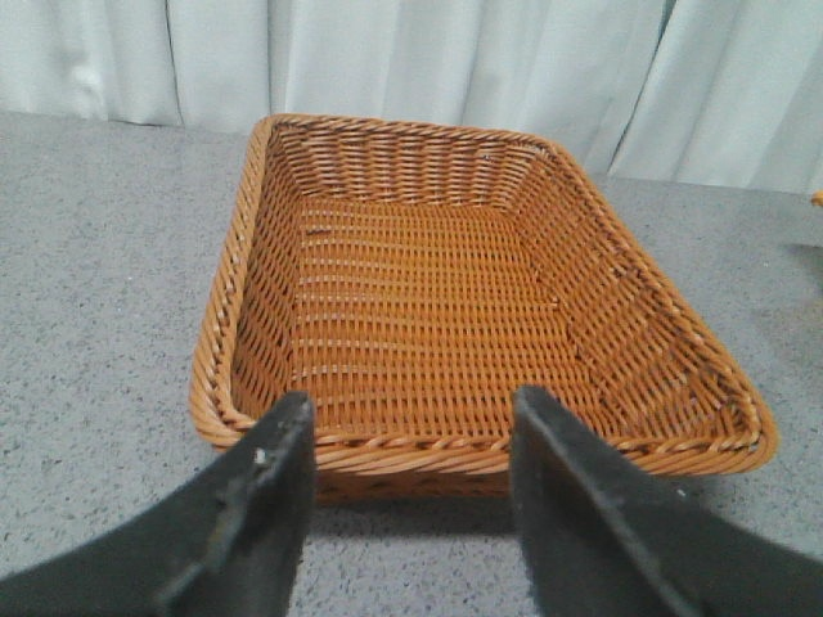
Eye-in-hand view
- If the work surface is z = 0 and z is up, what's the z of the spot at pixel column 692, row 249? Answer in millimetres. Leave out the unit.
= 0
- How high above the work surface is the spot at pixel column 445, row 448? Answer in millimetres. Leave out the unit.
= 66
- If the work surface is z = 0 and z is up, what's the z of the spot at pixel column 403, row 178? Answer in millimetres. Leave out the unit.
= 33
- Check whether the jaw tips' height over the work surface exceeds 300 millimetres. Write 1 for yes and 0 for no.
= 0.
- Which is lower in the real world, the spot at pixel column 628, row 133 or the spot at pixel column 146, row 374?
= spot at pixel column 146, row 374
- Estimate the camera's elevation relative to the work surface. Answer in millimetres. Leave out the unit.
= 244
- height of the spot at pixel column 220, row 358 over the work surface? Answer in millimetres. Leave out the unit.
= 67
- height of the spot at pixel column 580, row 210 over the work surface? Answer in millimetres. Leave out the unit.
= 60
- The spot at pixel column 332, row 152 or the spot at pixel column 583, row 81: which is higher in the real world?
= spot at pixel column 583, row 81
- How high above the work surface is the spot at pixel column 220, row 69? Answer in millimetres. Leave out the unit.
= 62
